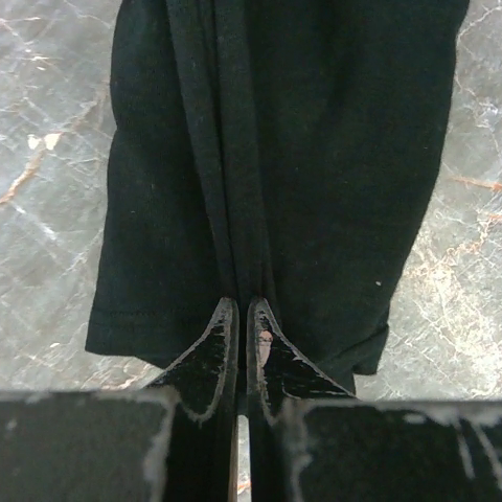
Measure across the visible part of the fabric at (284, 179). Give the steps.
Actual size ≈ 11.6 cm
Endpoints: (109, 158), (429, 197)
Size in the image = √((429 - 109)² + (197 - 158)²) = 322 px
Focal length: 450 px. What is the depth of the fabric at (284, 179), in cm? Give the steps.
Depth = focal length × actual size / size in the image = 450 × 11.6 / 322 = 16.2 cm
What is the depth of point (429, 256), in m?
0.171
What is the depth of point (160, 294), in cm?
15.9
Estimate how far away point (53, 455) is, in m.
0.031
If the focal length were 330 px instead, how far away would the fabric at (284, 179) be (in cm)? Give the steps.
Depth = focal length × actual size / size in the image = 330 × 11.6 / 322 = 11.9 cm
